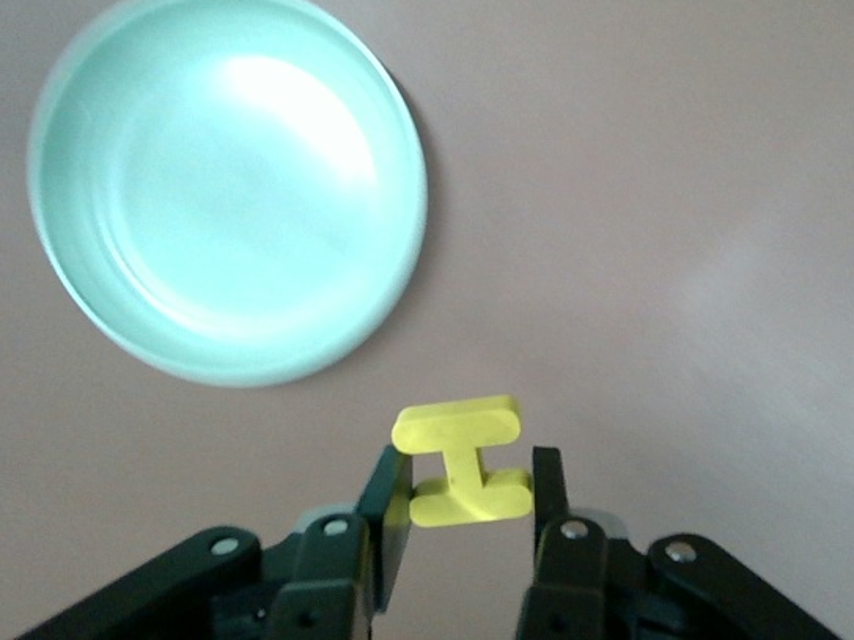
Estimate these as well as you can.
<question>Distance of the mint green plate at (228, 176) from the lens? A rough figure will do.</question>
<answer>0.33m</answer>
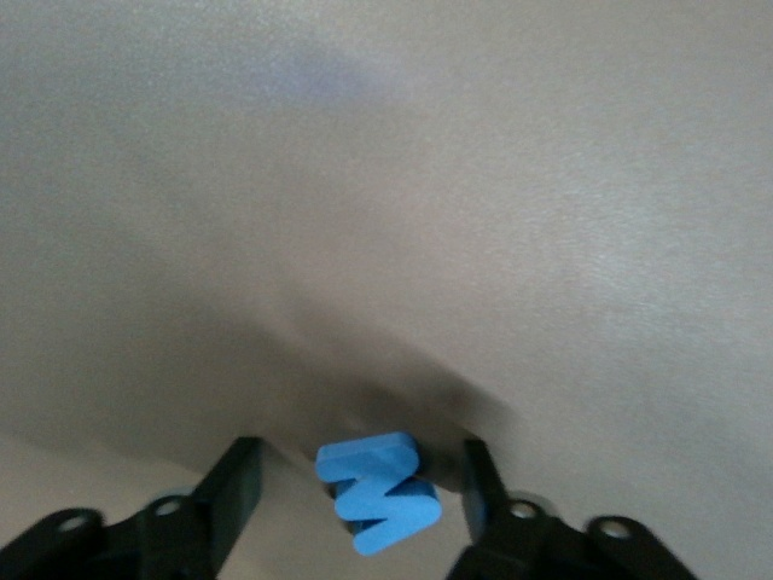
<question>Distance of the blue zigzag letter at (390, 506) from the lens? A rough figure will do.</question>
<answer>0.14m</answer>
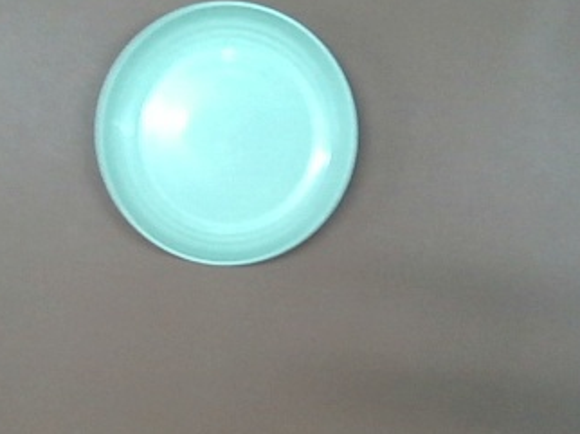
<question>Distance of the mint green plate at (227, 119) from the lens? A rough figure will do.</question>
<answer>0.56m</answer>
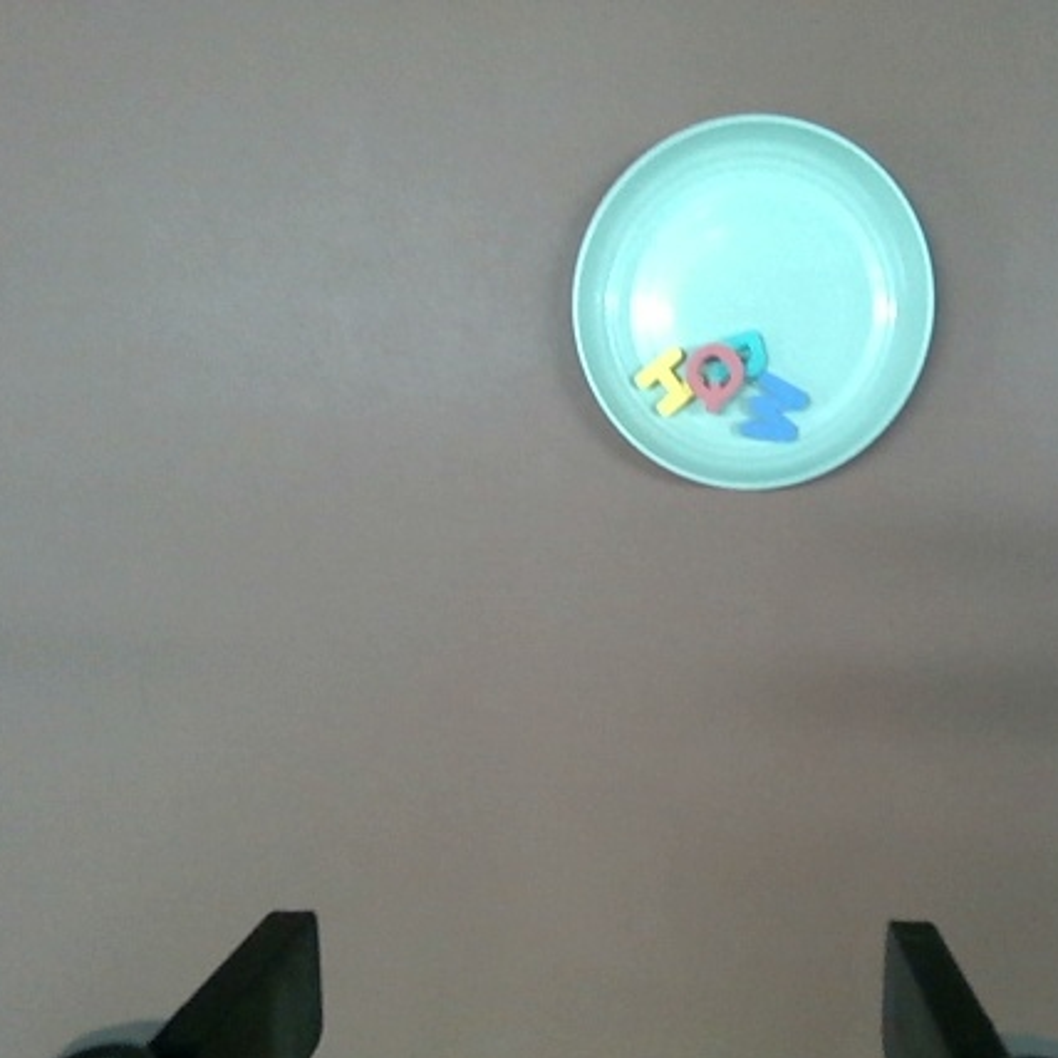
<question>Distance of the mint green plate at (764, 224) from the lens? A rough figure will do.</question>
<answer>0.54m</answer>
